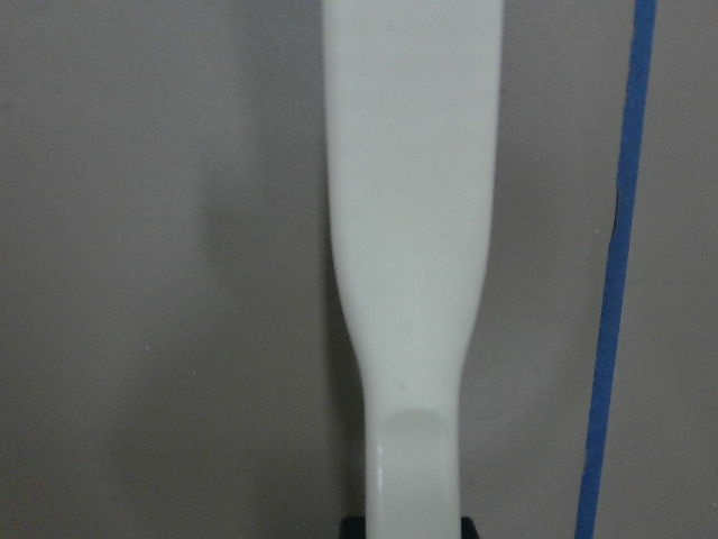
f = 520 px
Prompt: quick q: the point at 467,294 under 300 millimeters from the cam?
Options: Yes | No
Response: Yes

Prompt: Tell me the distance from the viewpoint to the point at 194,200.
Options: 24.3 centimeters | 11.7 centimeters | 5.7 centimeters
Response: 24.3 centimeters

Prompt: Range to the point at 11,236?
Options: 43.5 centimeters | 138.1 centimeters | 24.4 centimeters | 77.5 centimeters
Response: 24.4 centimeters

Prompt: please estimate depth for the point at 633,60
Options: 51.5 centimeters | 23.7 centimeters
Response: 23.7 centimeters

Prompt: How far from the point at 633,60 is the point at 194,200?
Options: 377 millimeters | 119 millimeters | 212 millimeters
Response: 212 millimeters

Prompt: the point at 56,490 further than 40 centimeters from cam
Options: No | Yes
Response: No

